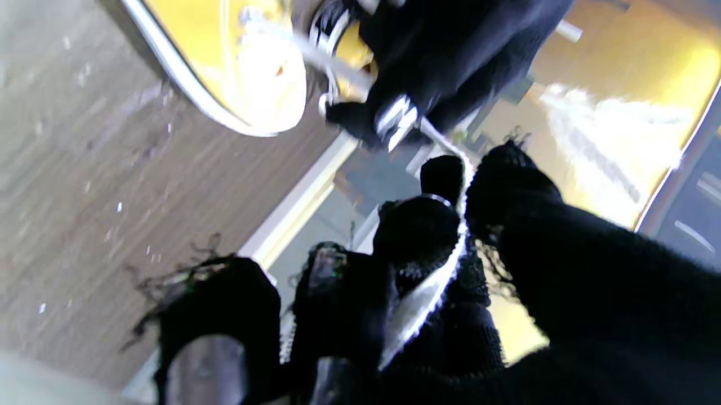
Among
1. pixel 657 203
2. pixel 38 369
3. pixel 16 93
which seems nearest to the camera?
pixel 16 93

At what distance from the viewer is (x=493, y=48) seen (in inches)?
4.75

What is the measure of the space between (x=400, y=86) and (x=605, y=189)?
603 mm

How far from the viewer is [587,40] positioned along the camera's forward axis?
0.64 metres

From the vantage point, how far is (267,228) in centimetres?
51.9

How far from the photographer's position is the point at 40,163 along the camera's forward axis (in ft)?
0.53

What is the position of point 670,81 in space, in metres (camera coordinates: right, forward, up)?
(0.642, 0.620, 0.261)

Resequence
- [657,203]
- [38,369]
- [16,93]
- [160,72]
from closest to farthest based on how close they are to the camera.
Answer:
[16,93] → [160,72] → [38,369] → [657,203]

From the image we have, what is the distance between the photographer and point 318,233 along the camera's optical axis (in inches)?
21.76

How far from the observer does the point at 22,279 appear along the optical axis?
0.19 metres

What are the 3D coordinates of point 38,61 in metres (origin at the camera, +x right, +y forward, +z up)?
(-0.139, 0.131, 0.064)

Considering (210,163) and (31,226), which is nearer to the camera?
(31,226)

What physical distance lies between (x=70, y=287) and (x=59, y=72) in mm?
178

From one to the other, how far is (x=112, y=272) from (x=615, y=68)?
90.5 centimetres

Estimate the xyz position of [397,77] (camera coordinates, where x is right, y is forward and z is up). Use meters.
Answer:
(0.017, 0.127, 0.054)

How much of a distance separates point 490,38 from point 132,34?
0.17 metres

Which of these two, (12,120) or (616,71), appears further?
(616,71)

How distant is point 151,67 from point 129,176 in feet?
0.28

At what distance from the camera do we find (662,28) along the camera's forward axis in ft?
2.10

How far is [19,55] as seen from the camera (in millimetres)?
124

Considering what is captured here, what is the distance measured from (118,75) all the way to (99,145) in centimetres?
4.7

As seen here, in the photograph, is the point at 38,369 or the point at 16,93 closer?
the point at 16,93

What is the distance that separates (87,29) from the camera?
0.14m
